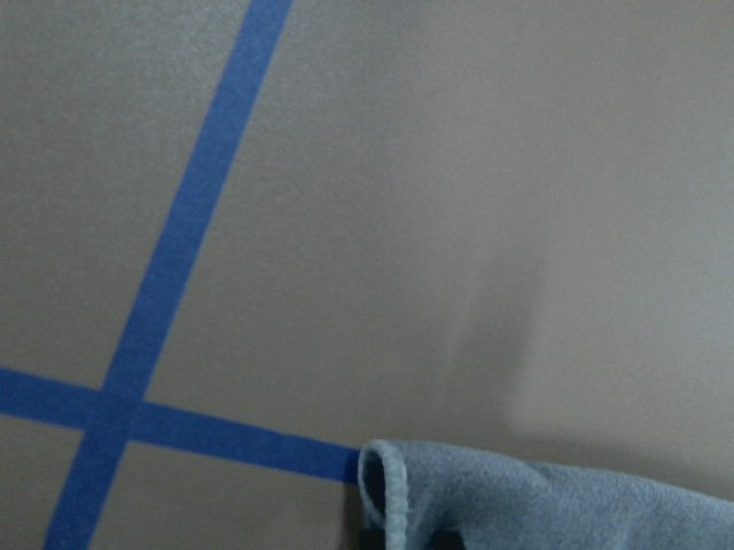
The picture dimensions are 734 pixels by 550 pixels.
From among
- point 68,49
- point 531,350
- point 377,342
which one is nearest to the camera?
point 68,49

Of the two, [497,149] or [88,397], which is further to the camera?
[497,149]

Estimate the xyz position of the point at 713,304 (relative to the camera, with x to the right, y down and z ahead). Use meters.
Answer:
(0.143, 0.013, 0.219)

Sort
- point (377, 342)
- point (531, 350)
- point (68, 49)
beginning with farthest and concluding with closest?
point (531, 350), point (377, 342), point (68, 49)

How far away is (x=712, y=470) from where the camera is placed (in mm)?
220

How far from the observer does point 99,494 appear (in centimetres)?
12.7

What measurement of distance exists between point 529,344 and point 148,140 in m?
0.132

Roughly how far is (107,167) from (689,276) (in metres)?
0.212

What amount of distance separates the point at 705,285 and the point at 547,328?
85mm

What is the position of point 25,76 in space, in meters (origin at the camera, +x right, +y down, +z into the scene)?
(-0.078, -0.045, 0.120)

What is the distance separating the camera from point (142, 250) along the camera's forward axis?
13.0 centimetres

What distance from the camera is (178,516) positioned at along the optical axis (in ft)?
0.440

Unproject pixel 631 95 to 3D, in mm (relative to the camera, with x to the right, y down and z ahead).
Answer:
(99, -67, 199)

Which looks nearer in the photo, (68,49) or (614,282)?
(68,49)

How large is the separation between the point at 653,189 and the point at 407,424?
0.435 ft

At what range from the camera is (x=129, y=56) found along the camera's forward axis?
0.129 m

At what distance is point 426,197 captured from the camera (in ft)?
0.534

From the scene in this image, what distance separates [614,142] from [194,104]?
0.148 metres

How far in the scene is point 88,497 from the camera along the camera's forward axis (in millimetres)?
126

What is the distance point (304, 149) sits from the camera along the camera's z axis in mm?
147

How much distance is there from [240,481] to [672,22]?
22.8cm

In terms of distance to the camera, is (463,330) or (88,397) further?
(463,330)

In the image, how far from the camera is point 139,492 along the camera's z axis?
13.0 cm
